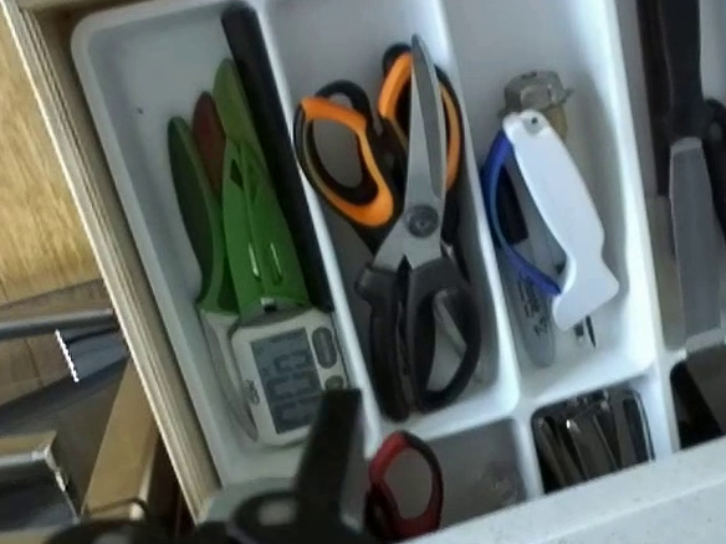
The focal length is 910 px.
Q1. Give me the range from the camera to the point at 629,375. Give it in mm. Format: JSON
A1. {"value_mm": 556}

Q2. So how far away from us is the point at 190,458 in this picture? Give it in mm. Format: JSON
A2. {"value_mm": 515}

Q3. Estimate the distance from the camera to the point at 131,180. Give it in mm. Format: JSON
A3. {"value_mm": 497}

Q4. From this vantage point, how far off is the point at 64,16? Give it in mm. Format: JSON
A4. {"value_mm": 467}

Q5. Depth estimate for the point at 439,37, please. Give it in mm. Format: JSON
A5. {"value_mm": 501}

Q6. From the viewpoint of this shot, is the point at 725,405 under 1000 mm away? Format: JSON
A6. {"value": true}

Q7. Find the distance between the point at 439,37 and the point at 629,375. Give it in mm. Format: JSON
A7. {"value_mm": 235}

Q8. the depth at the point at 226,18? Give it in mm. Format: JSON
A8. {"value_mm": 501}

